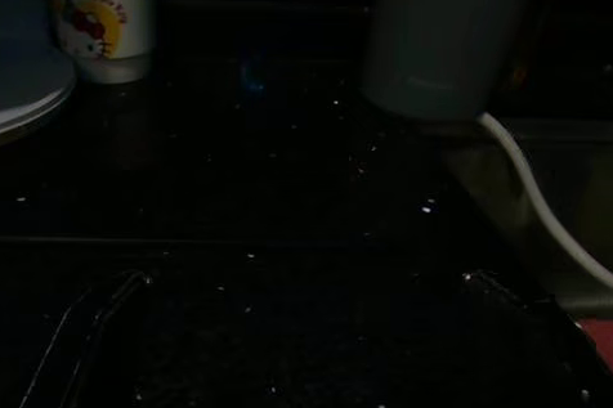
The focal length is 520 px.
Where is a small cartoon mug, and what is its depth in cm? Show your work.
Pixel: (102, 3)
Endpoints: (54, 24), (153, 24)
Size in pixels = 153 - 54 = 99 px
Actual size ≈ 8.2 cm
Distance = focal length · actual size / size in pixels = 520 · 8.2 / 99 = 43.1 cm
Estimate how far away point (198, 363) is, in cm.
20.7
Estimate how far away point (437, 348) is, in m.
0.221
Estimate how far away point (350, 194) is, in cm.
32.9
